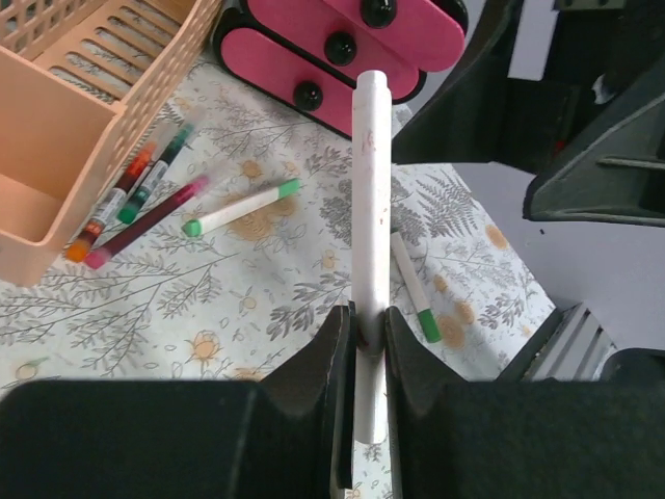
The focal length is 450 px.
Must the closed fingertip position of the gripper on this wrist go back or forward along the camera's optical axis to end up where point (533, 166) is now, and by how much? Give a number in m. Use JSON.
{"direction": "forward", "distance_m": 0.094}

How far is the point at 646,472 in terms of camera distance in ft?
0.092

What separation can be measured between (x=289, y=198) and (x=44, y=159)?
0.189m

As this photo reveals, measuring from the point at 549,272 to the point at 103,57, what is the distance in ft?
2.010

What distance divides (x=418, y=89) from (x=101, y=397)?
0.458m

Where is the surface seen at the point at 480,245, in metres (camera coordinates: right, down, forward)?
(0.189, -0.005, 0.554)

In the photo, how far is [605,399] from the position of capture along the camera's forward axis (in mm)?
32

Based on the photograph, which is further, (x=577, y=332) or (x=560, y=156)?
(x=577, y=332)

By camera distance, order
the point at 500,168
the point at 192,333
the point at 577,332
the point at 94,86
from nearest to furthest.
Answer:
the point at 192,333 → the point at 94,86 → the point at 577,332 → the point at 500,168

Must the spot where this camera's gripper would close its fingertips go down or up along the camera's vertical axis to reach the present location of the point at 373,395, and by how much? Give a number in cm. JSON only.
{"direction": "down", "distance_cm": 2.6}

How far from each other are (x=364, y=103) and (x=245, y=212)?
0.754ft

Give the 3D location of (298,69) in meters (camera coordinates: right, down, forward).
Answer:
(-0.032, -0.176, 0.441)

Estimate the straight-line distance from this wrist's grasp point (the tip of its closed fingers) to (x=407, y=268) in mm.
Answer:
293

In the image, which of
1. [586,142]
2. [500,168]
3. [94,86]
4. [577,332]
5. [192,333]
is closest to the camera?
[586,142]

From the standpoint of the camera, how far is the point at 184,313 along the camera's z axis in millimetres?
295

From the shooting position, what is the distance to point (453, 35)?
396mm

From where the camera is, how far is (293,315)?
0.339 metres

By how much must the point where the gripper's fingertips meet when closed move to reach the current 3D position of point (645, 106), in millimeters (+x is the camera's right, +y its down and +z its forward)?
(101, -72, 3)

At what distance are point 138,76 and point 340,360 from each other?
0.374 meters

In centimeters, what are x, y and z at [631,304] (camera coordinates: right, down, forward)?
(42.5, 7.8, 59.4)

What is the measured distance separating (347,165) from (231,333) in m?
0.249

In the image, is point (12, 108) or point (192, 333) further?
point (192, 333)

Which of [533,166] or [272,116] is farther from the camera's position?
[272,116]

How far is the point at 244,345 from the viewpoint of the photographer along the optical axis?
30.5 cm

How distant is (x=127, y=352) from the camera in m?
0.264

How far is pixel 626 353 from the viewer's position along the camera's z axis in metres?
0.342

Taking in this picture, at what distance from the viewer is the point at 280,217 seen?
388 millimetres
